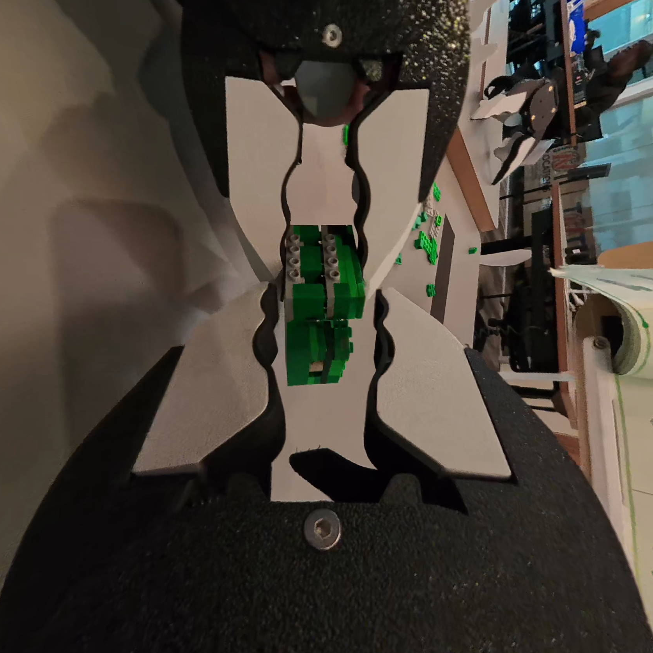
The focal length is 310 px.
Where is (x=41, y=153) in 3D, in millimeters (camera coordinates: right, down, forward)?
(-111, -68, 119)

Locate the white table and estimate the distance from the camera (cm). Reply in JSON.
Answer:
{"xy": [462, 261], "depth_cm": 52.4}

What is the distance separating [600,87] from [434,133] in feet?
12.301

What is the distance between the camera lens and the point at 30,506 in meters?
0.117

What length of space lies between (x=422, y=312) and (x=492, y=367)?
3.693 m

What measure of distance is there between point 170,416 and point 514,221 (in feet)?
18.379

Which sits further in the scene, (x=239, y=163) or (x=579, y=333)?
(x=579, y=333)

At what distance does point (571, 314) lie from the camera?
6.222 ft

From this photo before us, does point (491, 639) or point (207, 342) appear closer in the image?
point (491, 639)

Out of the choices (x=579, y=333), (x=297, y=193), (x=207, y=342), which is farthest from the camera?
(x=579, y=333)

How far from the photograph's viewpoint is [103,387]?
5.29 inches

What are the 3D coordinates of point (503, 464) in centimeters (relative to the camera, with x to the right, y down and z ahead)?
(3.5, 2.7, 6.4)

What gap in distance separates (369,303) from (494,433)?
0.233m

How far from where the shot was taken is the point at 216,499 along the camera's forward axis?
0.068 m

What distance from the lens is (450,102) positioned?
11.2 cm

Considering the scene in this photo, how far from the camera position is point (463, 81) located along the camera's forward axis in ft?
0.355

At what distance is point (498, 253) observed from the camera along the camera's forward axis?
7.461 feet

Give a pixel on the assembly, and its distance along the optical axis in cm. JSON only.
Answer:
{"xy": [308, 346], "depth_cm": 13.7}

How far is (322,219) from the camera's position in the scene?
24.9 cm
